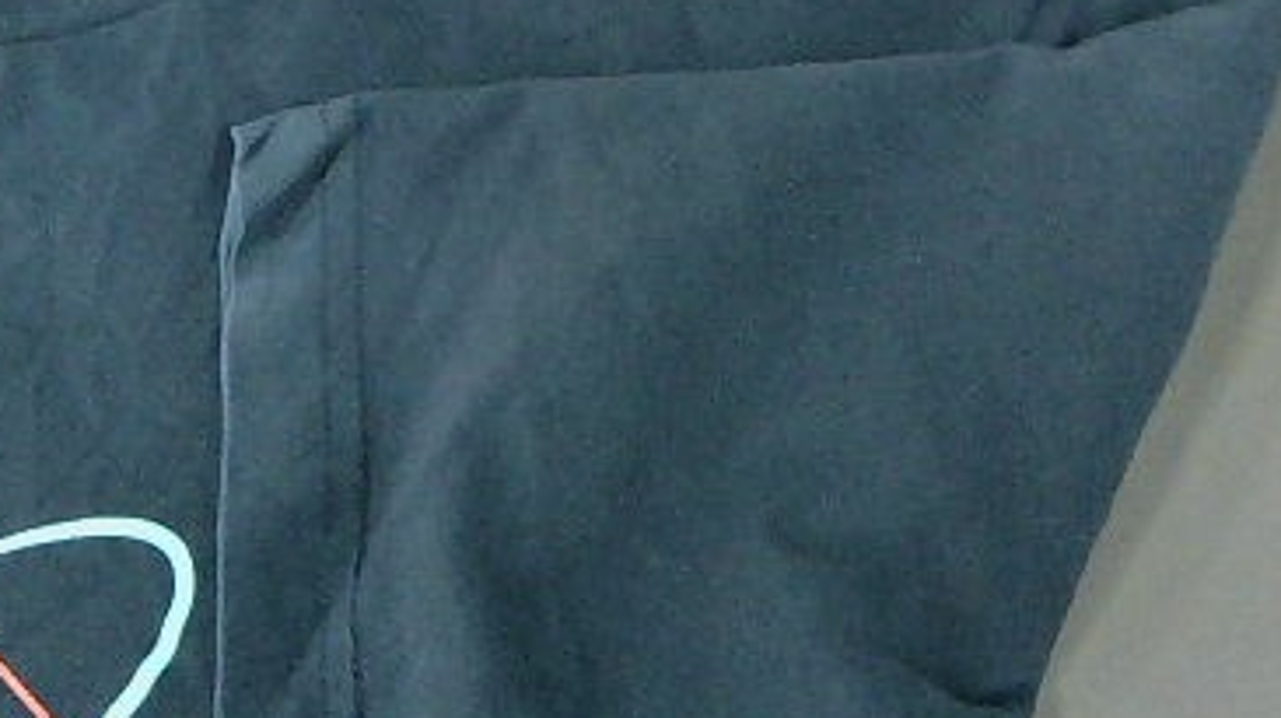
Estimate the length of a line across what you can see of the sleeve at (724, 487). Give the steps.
True size: about 13.4 cm
Opposite edges: (227, 475), (1112, 498)
Size in the image = sqrt((1112 - 227)^2 + (498 - 475)^2) = 885 px
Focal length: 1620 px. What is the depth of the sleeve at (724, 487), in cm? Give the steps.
Depth = focal length * true size / size in the image = 1620 * 13.4 / 885 = 24.5 cm
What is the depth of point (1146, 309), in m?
0.232
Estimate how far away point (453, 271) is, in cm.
26.3
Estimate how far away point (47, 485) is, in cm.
27.2
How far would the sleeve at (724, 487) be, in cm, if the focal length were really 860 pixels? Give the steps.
Depth = focal length * true size / size in the image = 860 * 13.4 / 885 = 13.0 cm
